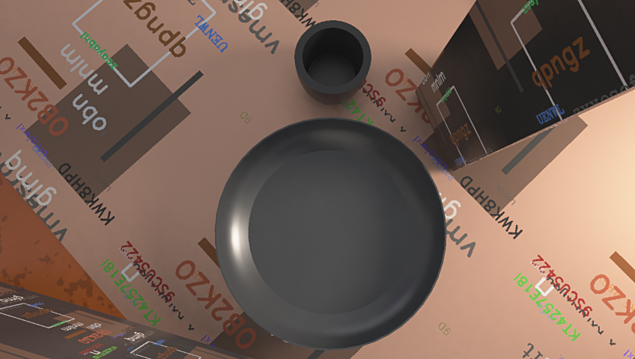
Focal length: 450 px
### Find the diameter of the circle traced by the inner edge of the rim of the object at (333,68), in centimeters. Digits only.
3.8

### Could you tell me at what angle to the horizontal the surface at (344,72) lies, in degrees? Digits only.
0

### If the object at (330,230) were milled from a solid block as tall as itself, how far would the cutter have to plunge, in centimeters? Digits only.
2.1

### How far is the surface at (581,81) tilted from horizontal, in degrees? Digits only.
90

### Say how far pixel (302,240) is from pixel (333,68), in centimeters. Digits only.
12.1

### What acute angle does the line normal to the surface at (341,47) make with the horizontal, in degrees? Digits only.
8

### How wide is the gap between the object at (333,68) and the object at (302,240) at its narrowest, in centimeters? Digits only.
1.2

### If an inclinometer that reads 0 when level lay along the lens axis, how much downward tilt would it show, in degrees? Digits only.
83

